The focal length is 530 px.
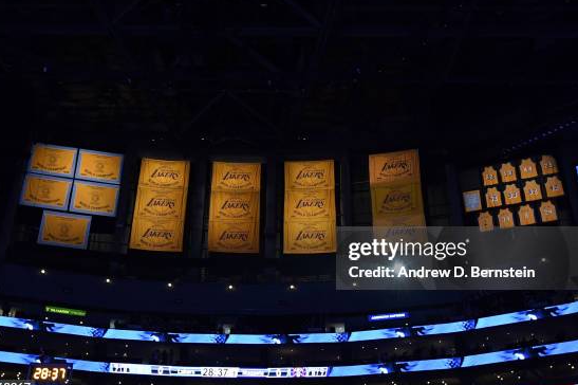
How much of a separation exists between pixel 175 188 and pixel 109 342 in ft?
31.1

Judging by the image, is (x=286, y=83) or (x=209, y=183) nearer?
(x=286, y=83)

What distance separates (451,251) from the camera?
101ft

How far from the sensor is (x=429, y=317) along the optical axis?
1155 inches

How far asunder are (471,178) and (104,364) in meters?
22.8

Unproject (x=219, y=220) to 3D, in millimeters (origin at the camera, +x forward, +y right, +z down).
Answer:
(30288, -3974, 1594)

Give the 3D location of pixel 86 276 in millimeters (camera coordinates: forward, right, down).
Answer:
(29904, -11452, 4741)

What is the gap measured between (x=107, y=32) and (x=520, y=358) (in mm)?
23770

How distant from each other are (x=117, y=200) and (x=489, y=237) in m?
21.0

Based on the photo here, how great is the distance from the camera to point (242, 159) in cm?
3395

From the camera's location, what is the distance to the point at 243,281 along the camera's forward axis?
31.4 m

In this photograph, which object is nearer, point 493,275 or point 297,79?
point 297,79

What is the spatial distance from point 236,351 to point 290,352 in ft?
10.4

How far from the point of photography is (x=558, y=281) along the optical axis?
27490 mm

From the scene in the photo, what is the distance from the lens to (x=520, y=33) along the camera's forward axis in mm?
23181

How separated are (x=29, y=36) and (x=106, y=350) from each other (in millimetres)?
17314

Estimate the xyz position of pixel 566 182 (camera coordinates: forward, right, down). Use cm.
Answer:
(2783, 1435, -52)

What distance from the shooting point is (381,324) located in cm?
2983

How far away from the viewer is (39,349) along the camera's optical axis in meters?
28.9

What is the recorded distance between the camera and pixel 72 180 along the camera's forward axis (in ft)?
98.3

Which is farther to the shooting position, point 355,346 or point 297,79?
point 355,346
